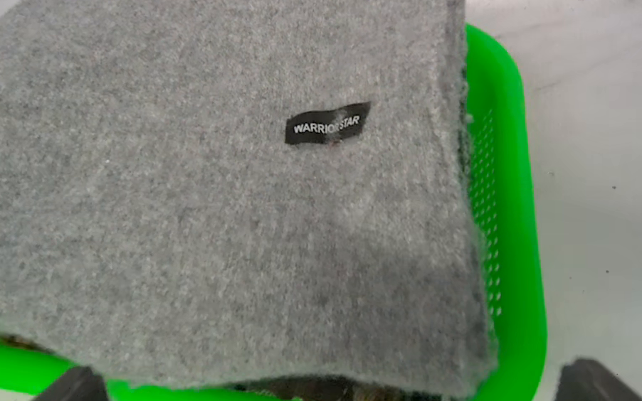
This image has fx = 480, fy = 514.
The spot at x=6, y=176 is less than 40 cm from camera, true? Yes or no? yes
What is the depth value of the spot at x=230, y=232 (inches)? 8.8
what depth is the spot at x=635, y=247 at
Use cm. 34.2
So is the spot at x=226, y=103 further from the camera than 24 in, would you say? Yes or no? no
